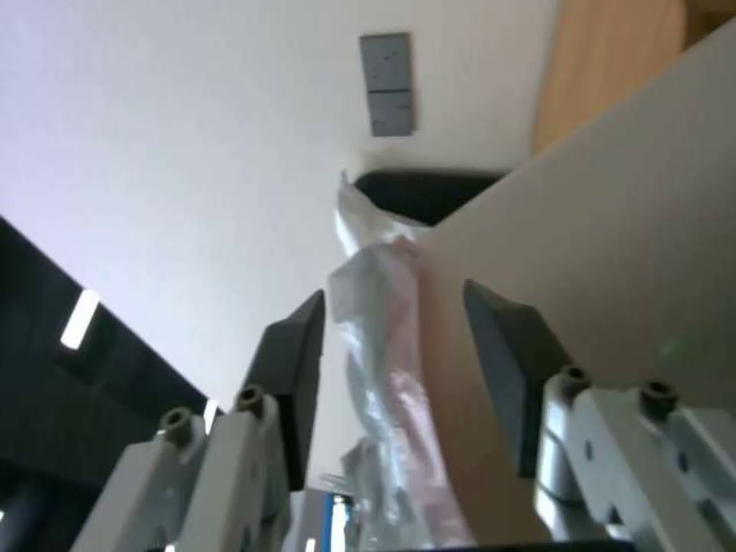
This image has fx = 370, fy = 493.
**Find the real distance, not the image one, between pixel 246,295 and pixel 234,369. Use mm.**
673 mm

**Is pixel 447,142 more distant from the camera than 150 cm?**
no

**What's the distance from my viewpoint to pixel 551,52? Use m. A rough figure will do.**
0.60 m

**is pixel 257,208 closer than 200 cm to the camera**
yes

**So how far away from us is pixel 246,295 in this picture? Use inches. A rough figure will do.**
55 in

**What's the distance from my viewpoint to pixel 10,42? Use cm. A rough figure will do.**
78 cm

